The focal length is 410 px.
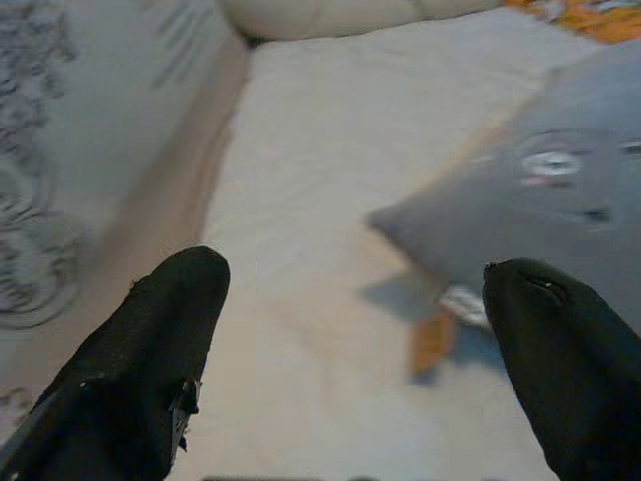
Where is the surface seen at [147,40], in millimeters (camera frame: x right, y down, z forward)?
(-216, -249, 495)

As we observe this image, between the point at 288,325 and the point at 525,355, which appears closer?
the point at 525,355

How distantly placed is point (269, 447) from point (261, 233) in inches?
9.16

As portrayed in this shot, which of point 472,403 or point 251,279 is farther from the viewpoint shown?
point 251,279

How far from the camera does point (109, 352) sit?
0.201 feet

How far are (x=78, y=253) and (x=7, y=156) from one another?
0.278 ft

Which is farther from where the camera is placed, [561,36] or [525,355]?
[561,36]

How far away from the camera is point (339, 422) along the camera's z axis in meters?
0.298

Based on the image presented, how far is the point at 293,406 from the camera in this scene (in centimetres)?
31.0

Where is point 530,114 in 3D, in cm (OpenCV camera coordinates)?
(16.0, -10.1, 31.7)

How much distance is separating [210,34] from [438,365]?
26.87 inches

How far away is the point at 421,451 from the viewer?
0.915 feet

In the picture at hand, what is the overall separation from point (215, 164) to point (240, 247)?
0.181m

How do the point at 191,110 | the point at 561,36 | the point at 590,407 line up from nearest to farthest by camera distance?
the point at 590,407, the point at 191,110, the point at 561,36

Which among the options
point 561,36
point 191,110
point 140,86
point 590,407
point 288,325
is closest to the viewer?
point 590,407

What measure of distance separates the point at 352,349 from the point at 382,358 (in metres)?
0.026

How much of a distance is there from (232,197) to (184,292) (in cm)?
45.6

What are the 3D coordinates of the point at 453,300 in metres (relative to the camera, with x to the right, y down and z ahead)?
(0.090, 0.039, 0.286)

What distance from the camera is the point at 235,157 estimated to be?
598 mm

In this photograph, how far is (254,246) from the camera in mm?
447

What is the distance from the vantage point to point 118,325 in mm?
67

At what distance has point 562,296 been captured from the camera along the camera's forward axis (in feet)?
0.250

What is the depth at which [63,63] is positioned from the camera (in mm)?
348
